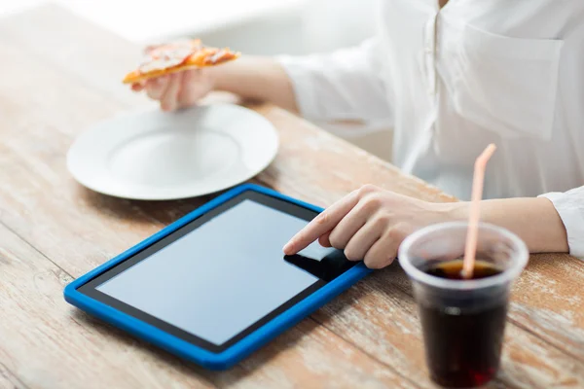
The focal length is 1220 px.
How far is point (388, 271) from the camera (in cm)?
121.2
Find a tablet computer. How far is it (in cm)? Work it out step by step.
Location: (219, 278)
Edge pixels: (73, 304), (362, 264)
Span in the image = √((362 - 73)² + (304 - 264)²) = 292 px
True span ≈ 28.5 cm
Distance from the camera = focal length · true span / span in the image = 1220 · 28.5 / 292 = 119.1 cm
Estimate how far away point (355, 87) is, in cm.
168.0
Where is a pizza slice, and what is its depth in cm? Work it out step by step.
Location: (178, 59)
Edge pixels: (126, 75), (238, 53)
Span in the image = √((238 - 126)² + (75 - 53)²) = 114 px
True span ≈ 14.0 cm
Distance from the camera = focal length · true span / span in the image = 1220 · 14.0 / 114 = 149.8 cm
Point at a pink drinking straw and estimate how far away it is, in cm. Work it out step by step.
Location: (475, 211)
Edge pixels: (466, 278), (487, 146)
Span in the image = √((487 - 466)² + (278 - 146)²) = 134 px
True span ≈ 11.3 cm
Distance from the camera = focal length · true span / span in the image = 1220 · 11.3 / 134 = 102.9 cm
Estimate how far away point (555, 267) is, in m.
1.192
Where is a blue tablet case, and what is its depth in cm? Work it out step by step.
Location: (196, 350)
Edge pixels: (67, 300), (368, 271)
Span in the image = √((368 - 67)² + (300 - 271)²) = 302 px
True span ≈ 28.0 cm
Distance from the camera = focal length · true span / span in the image = 1220 · 28.0 / 302 = 113.1 cm
